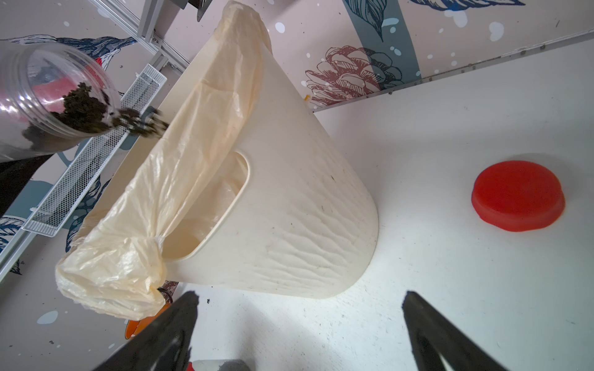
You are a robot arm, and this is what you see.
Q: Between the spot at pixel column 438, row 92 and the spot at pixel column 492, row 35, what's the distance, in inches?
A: My estimate is 4.0 in.
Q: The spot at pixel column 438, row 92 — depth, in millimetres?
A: The camera is 366 mm from the spot at pixel column 438, row 92.
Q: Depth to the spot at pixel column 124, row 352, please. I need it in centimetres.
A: I'd estimate 6.5 cm.
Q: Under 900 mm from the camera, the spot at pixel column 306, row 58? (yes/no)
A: Yes.
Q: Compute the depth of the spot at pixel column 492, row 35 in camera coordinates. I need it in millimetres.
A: 329 mm, roughly.
